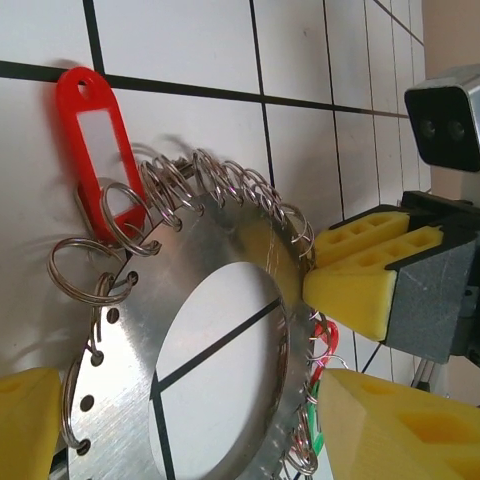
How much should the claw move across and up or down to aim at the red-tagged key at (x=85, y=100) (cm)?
2.9 centimetres to the left / 5.9 centimetres up.
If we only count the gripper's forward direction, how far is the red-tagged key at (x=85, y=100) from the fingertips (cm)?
~4.4 centimetres.
